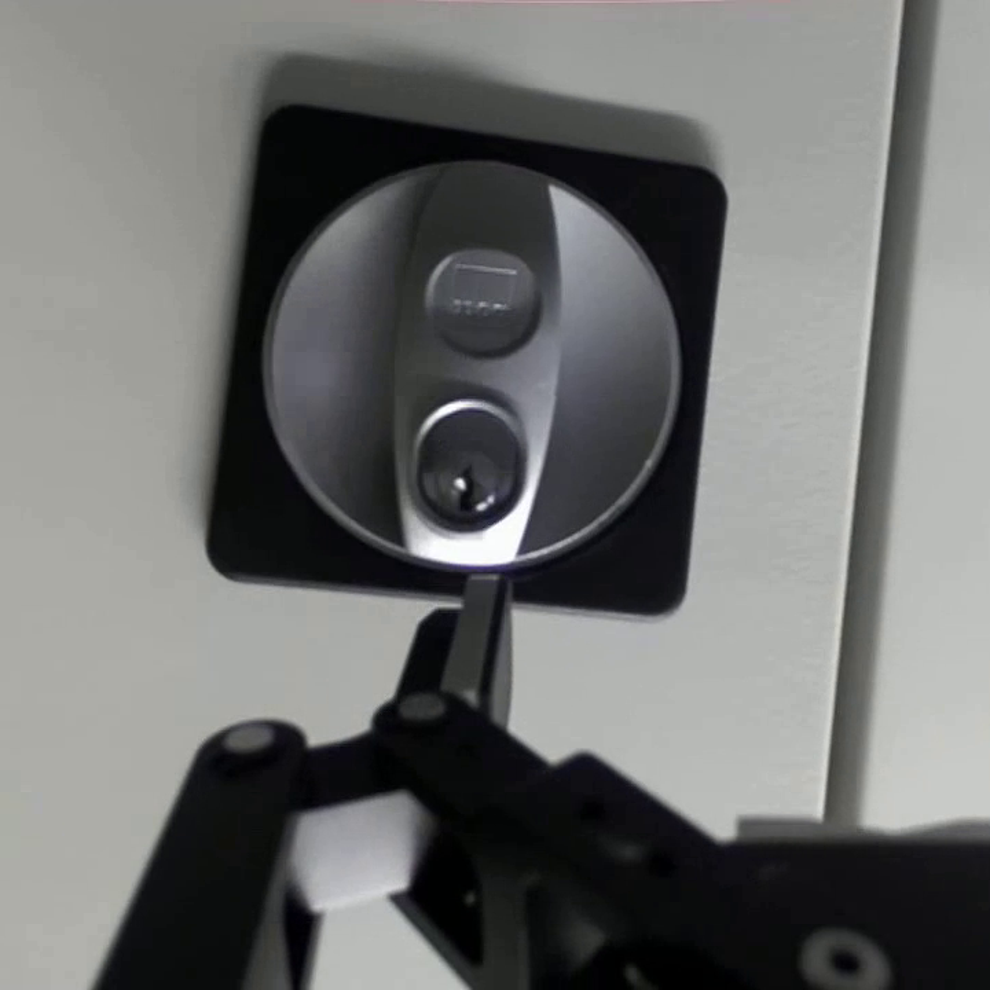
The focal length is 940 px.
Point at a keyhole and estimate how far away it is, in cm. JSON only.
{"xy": [468, 481], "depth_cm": 16.3}
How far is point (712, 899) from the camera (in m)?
0.08
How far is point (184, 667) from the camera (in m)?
0.17
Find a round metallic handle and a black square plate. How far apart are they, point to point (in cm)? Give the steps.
Round metallic handle: pixel (475, 359), depth ≈ 16.0 cm
Black square plate: pixel (256, 531), depth ≈ 16.7 cm
Offset in the image plane ≈ 4.9 cm
Depth offset = 16.7 - 16.0 = 0.7 cm
Total distance = √(offset in the image plane² + depth offset²) = √(4.9² + 0.7²) = 4.9 cm
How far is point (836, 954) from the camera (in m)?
0.07
